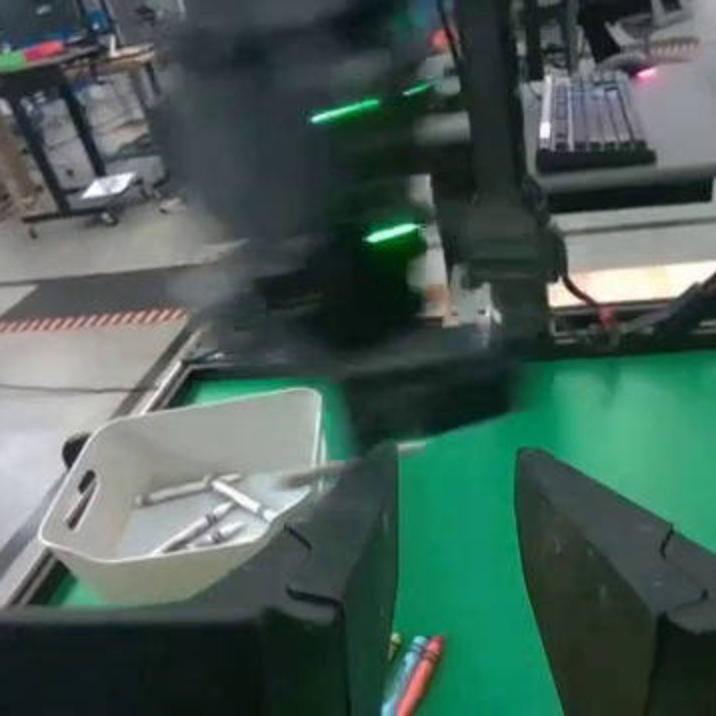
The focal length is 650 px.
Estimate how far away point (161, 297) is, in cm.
298.5
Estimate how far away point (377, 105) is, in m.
0.204
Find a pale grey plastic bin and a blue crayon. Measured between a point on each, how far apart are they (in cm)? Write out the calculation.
Pale grey plastic bin: at (255, 435), depth ≈ 54.6 cm
Blue crayon: at (419, 643), depth ≈ 40.1 cm
Offset across the image ≈ 17.5 cm
Depth offset = 54.6 − 40.1 = 14.5 cm
Total distance = √(offset across the image² + depth offset²) = √(17.5² + 14.5²) = 22.7 cm
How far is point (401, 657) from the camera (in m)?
0.404
